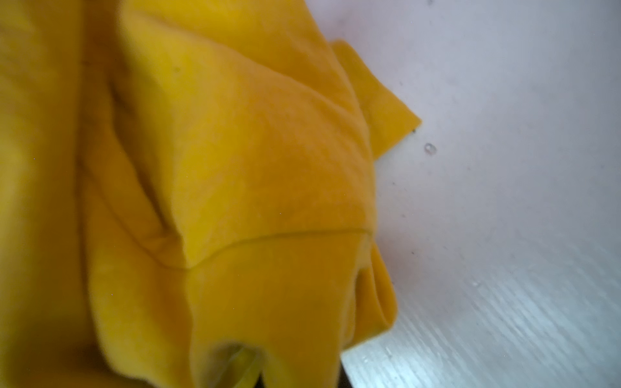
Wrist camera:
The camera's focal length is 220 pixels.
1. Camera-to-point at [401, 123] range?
around 11.5 centimetres
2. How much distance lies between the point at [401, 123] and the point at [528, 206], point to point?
around 6.4 centimetres
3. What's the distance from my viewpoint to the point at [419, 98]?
around 11.4 centimetres
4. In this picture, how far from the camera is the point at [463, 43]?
around 10.8 centimetres
